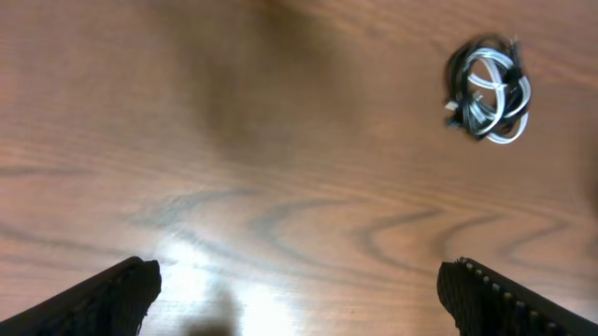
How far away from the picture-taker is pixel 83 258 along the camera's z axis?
26.9 cm

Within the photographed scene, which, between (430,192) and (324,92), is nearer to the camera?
(324,92)

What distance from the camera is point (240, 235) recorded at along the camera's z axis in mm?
300

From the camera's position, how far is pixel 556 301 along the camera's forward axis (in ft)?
1.28

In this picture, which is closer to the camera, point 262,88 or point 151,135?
point 151,135

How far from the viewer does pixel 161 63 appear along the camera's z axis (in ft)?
0.92

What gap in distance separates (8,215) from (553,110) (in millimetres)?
599

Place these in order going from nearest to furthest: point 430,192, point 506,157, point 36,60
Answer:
1. point 36,60
2. point 430,192
3. point 506,157

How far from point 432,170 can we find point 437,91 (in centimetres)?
9.1

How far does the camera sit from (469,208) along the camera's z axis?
35.9 cm

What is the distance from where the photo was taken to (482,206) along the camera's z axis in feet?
1.19

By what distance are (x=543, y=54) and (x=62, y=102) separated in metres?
0.54

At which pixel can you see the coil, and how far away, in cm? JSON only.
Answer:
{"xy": [486, 89], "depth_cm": 36.2}

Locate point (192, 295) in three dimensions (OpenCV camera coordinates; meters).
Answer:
(-0.104, 0.122, 0.291)

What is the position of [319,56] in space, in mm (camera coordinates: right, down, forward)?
(19, -116, 315)

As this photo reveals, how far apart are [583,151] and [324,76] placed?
1.201 feet

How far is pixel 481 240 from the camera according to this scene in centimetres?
36.3

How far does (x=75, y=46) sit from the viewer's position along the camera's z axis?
26.5cm
